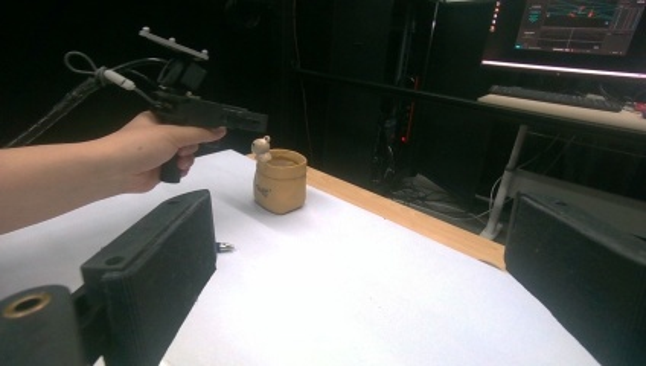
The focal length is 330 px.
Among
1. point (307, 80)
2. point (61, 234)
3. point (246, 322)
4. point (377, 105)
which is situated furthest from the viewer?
point (377, 105)

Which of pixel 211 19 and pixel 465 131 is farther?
pixel 465 131

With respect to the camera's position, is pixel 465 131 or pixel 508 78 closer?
pixel 508 78

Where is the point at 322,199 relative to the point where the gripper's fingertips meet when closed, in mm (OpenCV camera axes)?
(-10, 21, 448)

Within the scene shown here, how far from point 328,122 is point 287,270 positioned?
1.293 meters

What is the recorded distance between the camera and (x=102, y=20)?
1.053 metres

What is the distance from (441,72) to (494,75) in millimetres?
340

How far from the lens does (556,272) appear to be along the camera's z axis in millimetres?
78

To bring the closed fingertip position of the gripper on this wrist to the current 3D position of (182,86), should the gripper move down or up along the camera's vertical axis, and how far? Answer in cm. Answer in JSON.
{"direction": "up", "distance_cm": 11.9}

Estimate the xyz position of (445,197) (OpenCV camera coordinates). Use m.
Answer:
(0.809, 0.097, 2.186)

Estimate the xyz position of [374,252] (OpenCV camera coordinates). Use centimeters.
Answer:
(6.6, 9.0, 43.1)

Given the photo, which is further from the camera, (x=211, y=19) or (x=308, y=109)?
(x=308, y=109)

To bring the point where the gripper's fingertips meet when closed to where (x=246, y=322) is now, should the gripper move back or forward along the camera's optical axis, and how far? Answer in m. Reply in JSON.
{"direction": "forward", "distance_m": 0.199}

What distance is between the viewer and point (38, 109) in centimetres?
99.8

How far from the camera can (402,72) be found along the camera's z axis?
2149 millimetres

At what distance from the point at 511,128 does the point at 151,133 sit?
1.823m

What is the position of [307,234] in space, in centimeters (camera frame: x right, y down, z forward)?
(-2.2, 7.1, 45.7)

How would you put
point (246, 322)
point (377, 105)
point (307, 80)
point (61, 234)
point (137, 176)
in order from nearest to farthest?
point (246, 322)
point (137, 176)
point (61, 234)
point (307, 80)
point (377, 105)

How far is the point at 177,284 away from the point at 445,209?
6.903ft

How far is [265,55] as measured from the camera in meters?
1.570

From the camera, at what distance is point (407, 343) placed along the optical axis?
0.303m

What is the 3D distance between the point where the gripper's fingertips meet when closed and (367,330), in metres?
0.244

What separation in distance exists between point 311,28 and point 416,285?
1397mm

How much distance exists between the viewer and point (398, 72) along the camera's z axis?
2151 mm

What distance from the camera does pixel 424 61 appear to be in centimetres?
206.5

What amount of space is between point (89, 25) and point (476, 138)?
5.705ft

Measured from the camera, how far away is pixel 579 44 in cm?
128.0
